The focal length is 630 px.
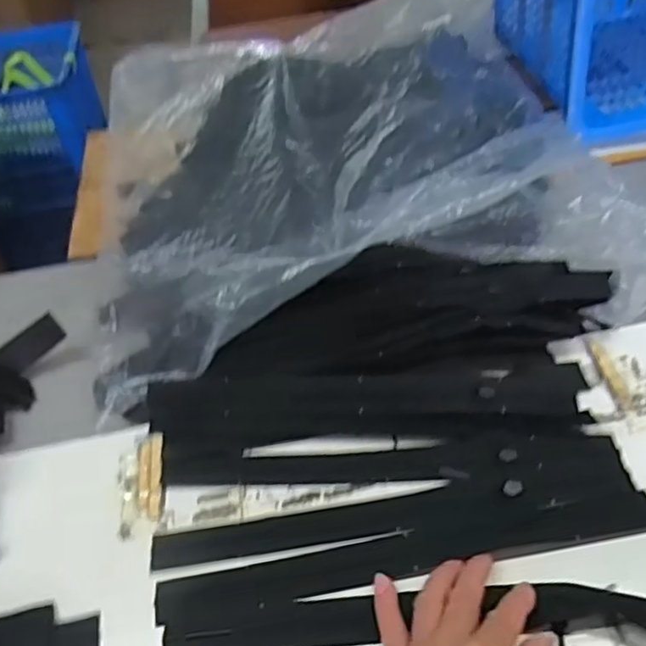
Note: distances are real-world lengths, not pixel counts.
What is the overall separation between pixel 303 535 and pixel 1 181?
1.372 metres

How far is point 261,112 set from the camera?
685 millimetres

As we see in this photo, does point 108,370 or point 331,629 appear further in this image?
point 108,370

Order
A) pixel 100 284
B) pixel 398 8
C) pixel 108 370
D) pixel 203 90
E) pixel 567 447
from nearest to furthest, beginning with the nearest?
pixel 567 447 < pixel 108 370 < pixel 100 284 < pixel 203 90 < pixel 398 8

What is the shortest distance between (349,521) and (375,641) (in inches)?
3.35

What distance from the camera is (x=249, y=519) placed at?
468 millimetres

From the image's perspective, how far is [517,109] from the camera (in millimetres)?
690

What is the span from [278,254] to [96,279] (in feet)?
0.726

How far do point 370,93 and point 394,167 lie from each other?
0.508ft

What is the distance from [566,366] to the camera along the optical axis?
54.1cm

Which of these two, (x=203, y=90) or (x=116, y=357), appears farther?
(x=203, y=90)

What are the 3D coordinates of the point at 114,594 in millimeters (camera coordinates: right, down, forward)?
(-144, 187, 435)

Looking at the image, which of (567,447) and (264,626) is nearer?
(264,626)

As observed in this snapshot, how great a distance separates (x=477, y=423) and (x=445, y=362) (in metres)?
0.057

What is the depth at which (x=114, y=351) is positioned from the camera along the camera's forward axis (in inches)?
22.02

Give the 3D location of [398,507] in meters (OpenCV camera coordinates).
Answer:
(0.055, 0.135, 0.459)

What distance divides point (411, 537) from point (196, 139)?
49.9 centimetres

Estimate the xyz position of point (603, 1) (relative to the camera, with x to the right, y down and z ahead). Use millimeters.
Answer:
(422, -485, 936)

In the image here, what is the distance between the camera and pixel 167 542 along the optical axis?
1.510 feet

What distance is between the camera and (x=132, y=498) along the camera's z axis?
0.485 meters

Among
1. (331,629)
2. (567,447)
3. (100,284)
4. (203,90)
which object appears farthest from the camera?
(203,90)

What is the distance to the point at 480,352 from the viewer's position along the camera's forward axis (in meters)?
0.527

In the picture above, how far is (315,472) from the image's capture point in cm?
49.1
